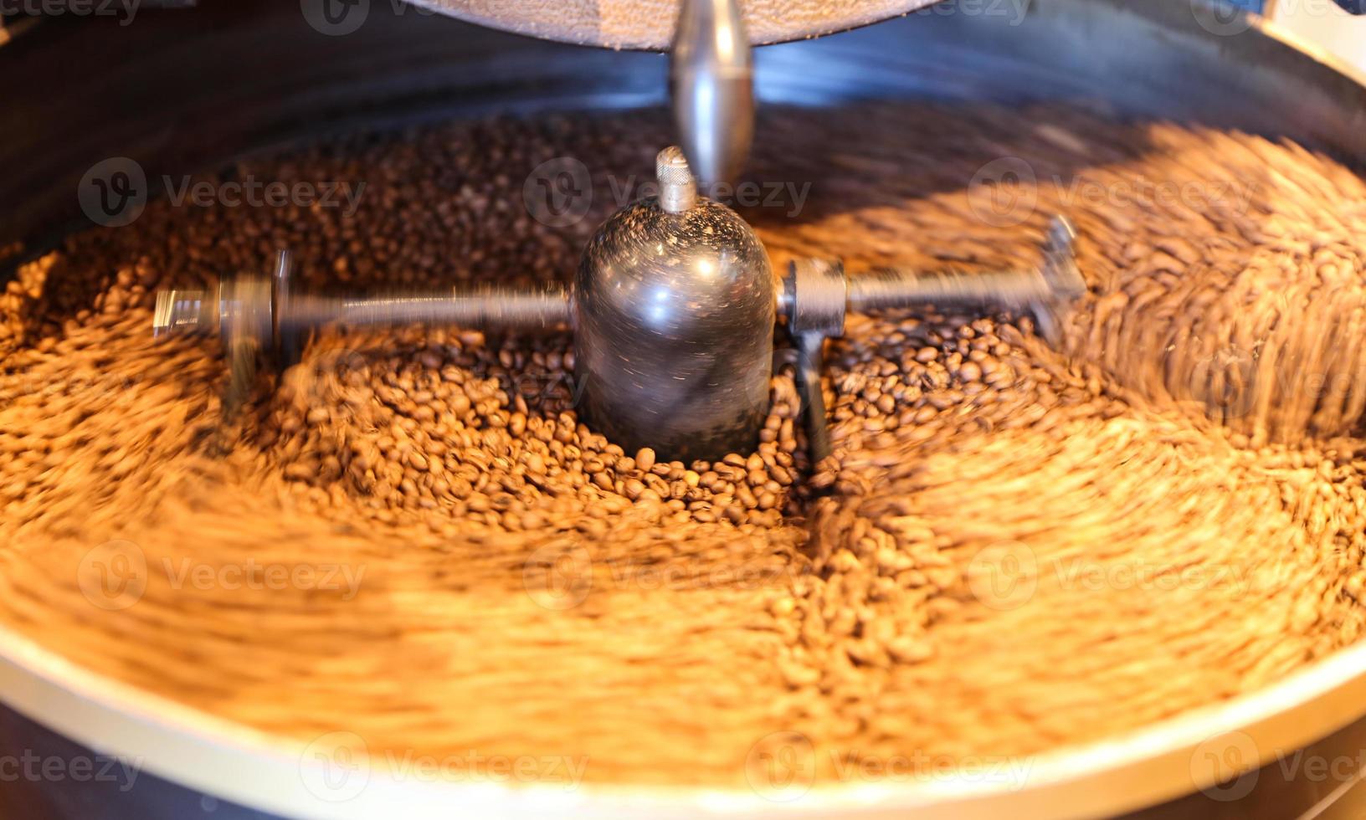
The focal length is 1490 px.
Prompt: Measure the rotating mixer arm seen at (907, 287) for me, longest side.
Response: Judging from the image, the rotating mixer arm seen at (907, 287) is about 5.4 inches long.

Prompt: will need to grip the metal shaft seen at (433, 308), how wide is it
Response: The breadth of the metal shaft seen at (433, 308) is about 0.5 inches.

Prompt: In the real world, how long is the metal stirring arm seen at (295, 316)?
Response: End to end, the metal stirring arm seen at (295, 316) spans about 7.4 inches.

